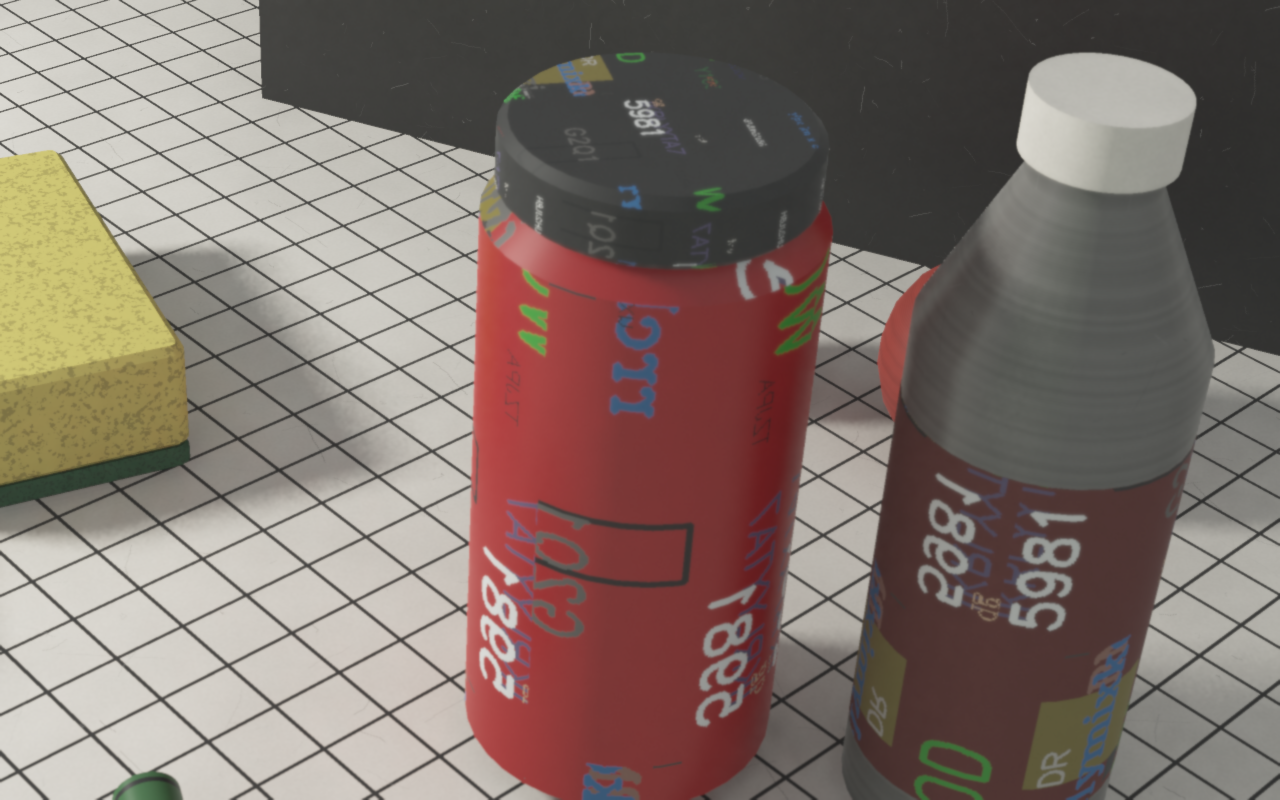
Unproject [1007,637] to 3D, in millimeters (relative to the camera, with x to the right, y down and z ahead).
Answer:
(72, 46, 434)

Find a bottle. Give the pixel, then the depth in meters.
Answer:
(1036, 459), 0.411 meters

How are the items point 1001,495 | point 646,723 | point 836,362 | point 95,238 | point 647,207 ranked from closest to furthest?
point 647,207 < point 1001,495 < point 646,723 < point 95,238 < point 836,362

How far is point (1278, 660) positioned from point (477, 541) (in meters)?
0.205

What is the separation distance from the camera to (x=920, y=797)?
0.464 m

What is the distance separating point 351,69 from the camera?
2.370ft

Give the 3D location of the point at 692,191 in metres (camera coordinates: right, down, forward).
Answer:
(0.009, -0.037, 0.394)

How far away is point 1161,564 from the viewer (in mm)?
442

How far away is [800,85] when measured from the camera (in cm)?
66.4

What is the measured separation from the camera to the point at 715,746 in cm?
46.8

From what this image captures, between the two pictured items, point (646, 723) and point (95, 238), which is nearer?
point (646, 723)

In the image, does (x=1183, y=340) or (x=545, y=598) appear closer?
(x=1183, y=340)

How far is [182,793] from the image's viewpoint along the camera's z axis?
0.473 m

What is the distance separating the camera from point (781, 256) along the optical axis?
410 millimetres

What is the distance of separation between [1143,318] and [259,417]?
0.268 metres

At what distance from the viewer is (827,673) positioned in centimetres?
51.9

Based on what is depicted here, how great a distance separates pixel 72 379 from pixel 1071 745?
25.3 cm

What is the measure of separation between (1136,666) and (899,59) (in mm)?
246
